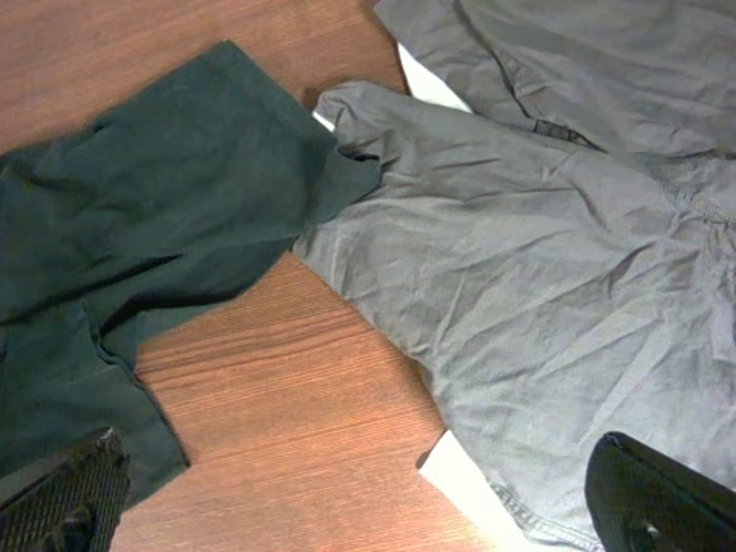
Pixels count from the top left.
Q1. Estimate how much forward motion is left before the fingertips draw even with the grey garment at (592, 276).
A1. Around 27.2 cm to go.

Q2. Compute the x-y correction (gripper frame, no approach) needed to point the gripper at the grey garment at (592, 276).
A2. Aligning the claw with the grey garment at (592, 276) in the tool frame takes 17.7 cm right and 8.7 cm down.

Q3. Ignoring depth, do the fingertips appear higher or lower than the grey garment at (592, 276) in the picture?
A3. In the picture, the fingertips appear lower than the grey garment at (592, 276).

